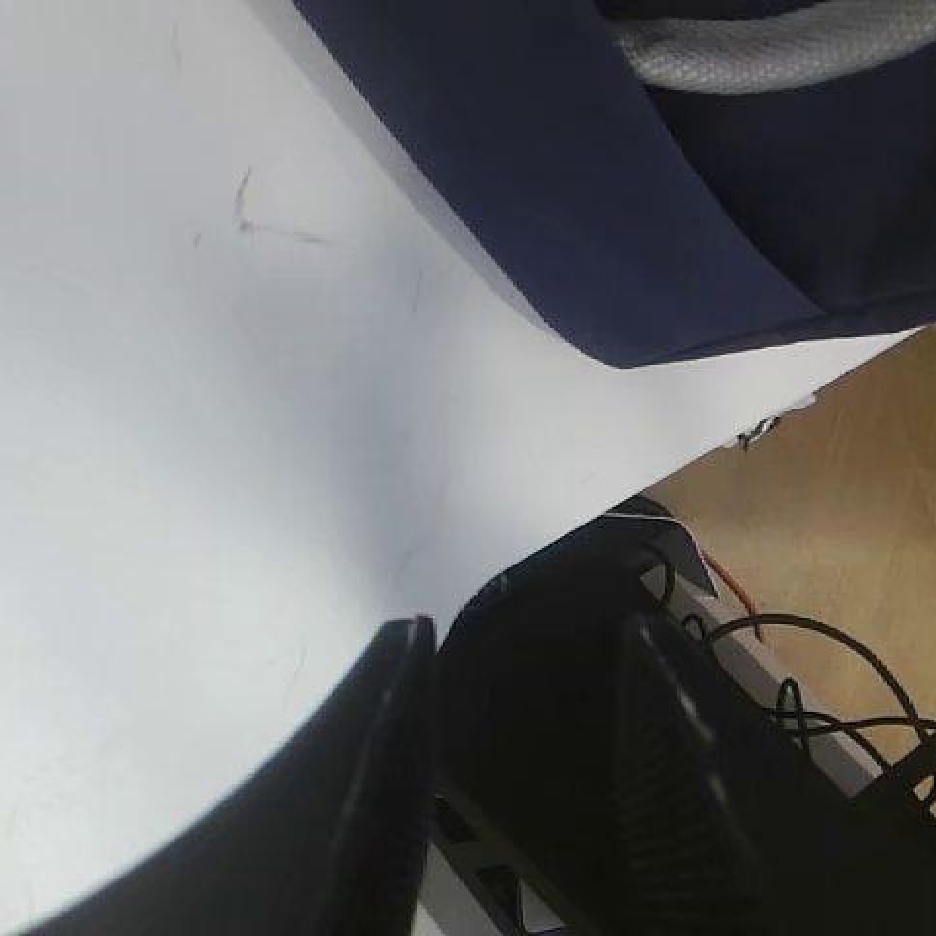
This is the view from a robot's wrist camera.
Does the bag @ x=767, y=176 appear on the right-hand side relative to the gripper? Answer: Yes
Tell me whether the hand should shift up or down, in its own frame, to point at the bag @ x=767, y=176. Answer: Up
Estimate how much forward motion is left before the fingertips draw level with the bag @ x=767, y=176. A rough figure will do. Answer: 14cm
